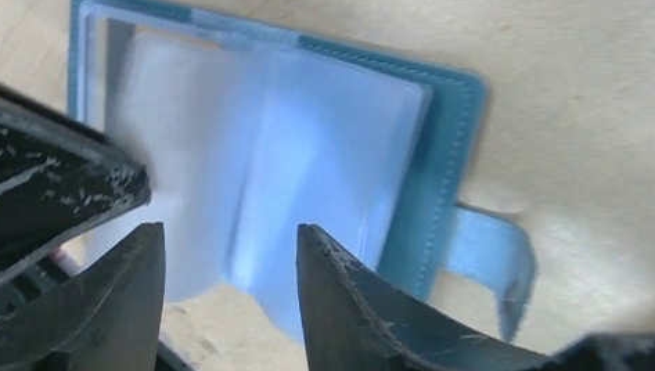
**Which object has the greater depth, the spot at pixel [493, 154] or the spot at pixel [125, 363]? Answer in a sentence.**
Between the spot at pixel [493, 154] and the spot at pixel [125, 363], the greater distance from the camera belongs to the spot at pixel [493, 154].

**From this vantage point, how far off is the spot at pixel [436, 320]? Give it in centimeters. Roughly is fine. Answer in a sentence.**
By my estimate, the spot at pixel [436, 320] is 9cm from the camera.

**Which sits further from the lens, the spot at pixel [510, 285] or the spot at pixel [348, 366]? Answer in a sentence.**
In terms of distance to the camera, between the spot at pixel [348, 366] and the spot at pixel [510, 285] the larger belongs to the spot at pixel [510, 285].

